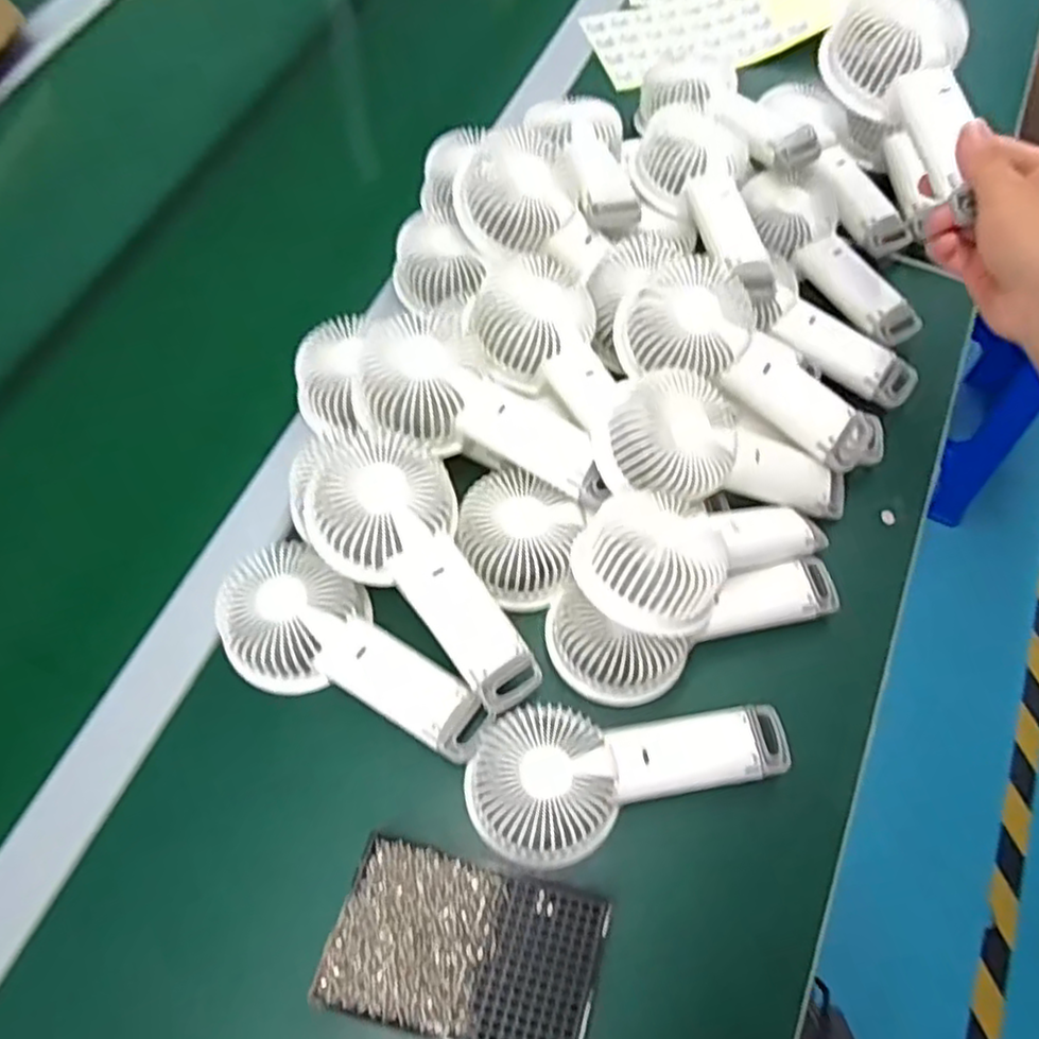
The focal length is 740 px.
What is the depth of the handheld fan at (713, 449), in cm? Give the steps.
Endpoints: (593, 444), (842, 478)
Real span ~ 16.3 cm
Apparent span = sqrt((842 - 593)**2 + (478 - 444)**2) = 251 px
Depth = focal length * real span / apparent span = 740 * 16.3 / 251 = 48.1 cm
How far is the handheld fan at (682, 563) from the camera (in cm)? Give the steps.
Endpoints: (587, 520), (825, 548)
Real span ~ 14.5 cm
Apparent span = sqrt((825 - 587)**2 + (548 - 520)**2) = 240 px
Depth = focal length * real span / apparent span = 740 * 14.5 / 240 = 44.7 cm
